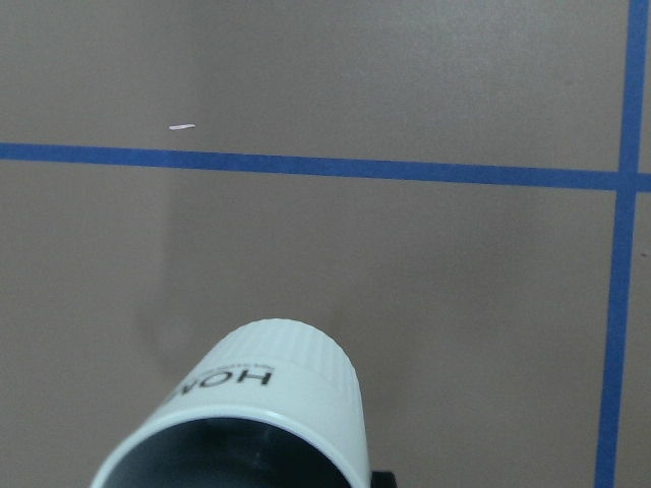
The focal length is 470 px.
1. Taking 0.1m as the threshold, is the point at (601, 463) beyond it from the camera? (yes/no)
Yes.
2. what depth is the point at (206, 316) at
0.274m.
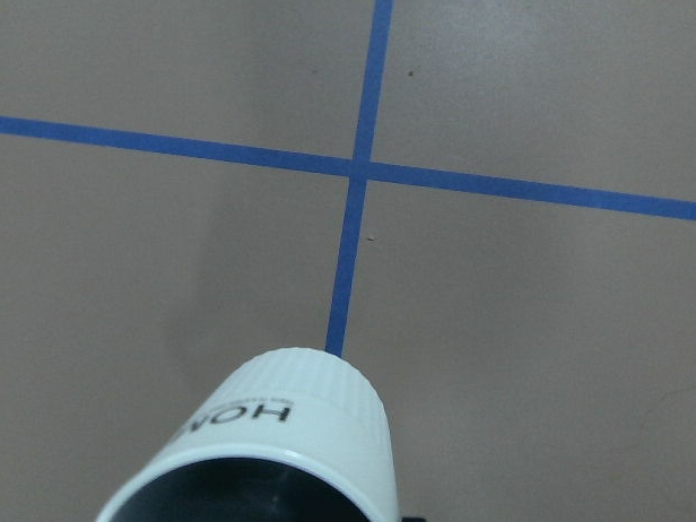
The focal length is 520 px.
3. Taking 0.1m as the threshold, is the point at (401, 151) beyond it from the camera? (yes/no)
Yes.
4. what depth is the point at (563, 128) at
0.292m.
